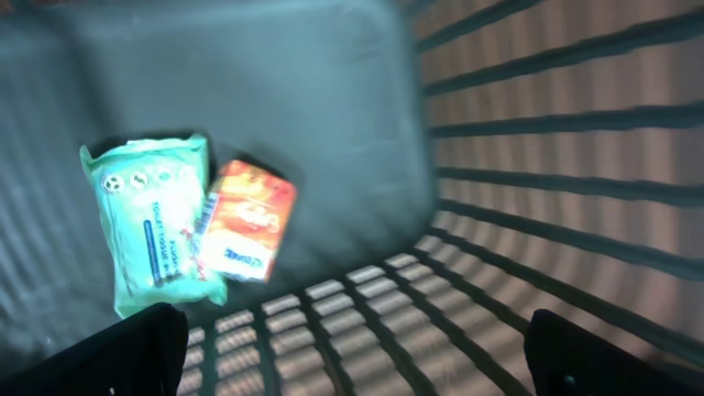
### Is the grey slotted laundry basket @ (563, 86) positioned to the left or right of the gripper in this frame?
right

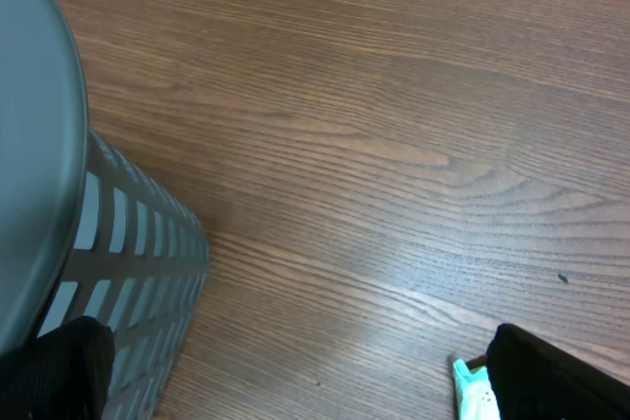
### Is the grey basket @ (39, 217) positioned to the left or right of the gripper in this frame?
left

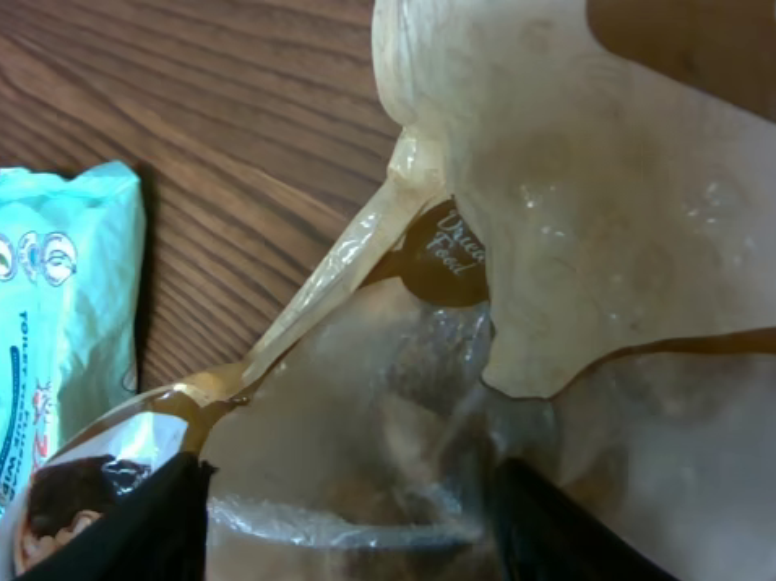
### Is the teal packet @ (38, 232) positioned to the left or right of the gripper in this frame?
left

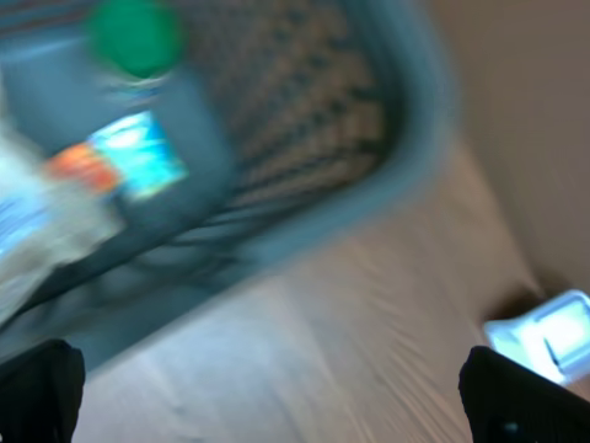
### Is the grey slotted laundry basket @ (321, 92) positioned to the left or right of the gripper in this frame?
right

